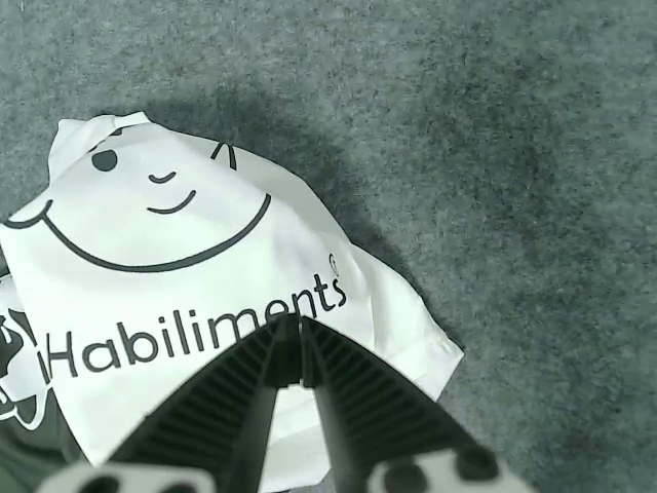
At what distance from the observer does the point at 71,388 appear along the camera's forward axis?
182mm

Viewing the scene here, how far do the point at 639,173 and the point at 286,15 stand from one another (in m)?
0.220

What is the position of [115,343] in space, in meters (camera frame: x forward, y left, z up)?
(0.182, 0.083, -0.037)

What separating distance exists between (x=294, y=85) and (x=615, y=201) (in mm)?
194

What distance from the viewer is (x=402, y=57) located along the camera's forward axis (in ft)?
0.889

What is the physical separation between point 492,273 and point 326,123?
130 mm

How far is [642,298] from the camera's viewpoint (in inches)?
10.08

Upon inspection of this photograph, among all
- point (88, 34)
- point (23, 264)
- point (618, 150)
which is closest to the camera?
point (23, 264)

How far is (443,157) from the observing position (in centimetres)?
26.8

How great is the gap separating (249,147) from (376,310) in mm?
125

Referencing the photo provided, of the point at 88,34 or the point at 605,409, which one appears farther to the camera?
the point at 88,34

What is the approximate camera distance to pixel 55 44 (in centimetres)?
29.8

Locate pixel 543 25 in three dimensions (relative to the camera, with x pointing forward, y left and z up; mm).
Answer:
(261, -122, 125)

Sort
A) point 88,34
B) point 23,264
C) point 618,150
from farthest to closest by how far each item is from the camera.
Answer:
point 88,34
point 618,150
point 23,264

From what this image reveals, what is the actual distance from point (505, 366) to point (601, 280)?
2.78 inches

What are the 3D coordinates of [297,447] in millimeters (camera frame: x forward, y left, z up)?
(213, 14, -91)

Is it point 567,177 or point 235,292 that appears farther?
point 567,177

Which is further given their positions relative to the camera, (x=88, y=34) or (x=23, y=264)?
(x=88, y=34)

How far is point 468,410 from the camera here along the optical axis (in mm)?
268

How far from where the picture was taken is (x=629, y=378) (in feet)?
0.845

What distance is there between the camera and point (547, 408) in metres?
0.263

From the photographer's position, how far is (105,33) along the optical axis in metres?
0.294

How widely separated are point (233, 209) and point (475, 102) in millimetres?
159
